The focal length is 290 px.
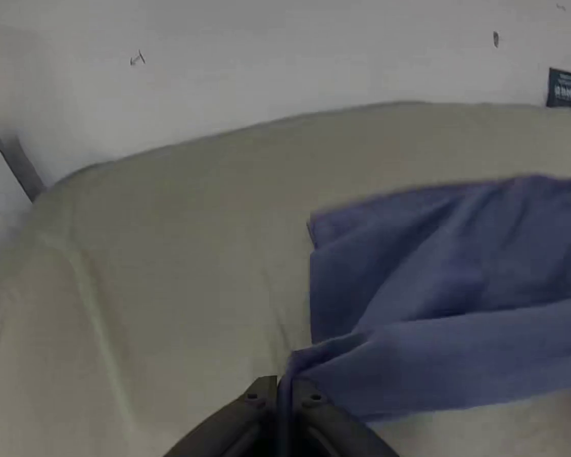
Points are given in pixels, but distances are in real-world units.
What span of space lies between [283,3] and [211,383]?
2.510 ft

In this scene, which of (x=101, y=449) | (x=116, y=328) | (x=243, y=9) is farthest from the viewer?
(x=243, y=9)

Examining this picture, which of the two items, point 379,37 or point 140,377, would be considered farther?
point 379,37

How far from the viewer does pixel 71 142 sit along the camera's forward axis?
79.9 cm

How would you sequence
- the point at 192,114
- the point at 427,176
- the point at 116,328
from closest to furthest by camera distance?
1. the point at 116,328
2. the point at 427,176
3. the point at 192,114

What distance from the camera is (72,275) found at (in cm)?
34.5

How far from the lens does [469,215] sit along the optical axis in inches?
9.53

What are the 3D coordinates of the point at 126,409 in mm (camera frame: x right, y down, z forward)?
(-132, 145, 183)

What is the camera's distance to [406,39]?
60.3cm

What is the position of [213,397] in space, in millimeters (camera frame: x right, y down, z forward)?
(-54, 124, 185)

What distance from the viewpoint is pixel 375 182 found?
0.37 metres

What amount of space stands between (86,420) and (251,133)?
2.032ft

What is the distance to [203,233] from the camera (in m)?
0.35

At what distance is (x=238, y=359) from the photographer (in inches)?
8.19

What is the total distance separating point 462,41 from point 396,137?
0.45 meters

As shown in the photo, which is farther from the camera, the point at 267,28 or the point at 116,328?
the point at 267,28

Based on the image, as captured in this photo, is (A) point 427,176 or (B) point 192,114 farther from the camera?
(B) point 192,114

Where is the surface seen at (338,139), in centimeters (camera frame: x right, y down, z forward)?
(9.7, -16.5, 51.2)

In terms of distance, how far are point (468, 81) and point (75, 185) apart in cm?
112.3

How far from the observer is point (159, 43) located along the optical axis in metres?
0.63

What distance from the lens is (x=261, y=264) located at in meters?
0.29

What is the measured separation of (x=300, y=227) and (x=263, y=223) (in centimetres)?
4.7

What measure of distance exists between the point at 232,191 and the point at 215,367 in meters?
0.28
